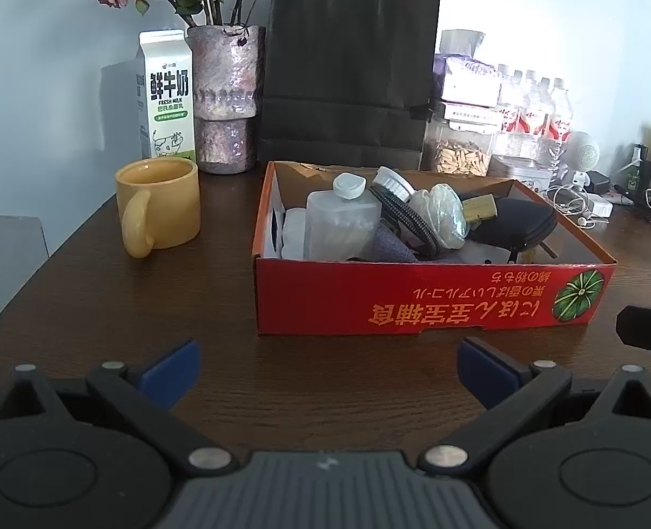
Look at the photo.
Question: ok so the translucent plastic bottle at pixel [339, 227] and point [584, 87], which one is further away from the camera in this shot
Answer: point [584, 87]

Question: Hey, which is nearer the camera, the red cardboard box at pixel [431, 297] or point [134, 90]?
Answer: red cardboard box at pixel [431, 297]

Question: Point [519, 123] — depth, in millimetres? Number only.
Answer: 647

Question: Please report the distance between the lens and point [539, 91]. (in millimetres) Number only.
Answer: 628

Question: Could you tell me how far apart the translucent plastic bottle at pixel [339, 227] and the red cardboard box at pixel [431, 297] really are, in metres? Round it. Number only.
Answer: 0.10

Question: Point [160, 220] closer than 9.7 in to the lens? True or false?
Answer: False.

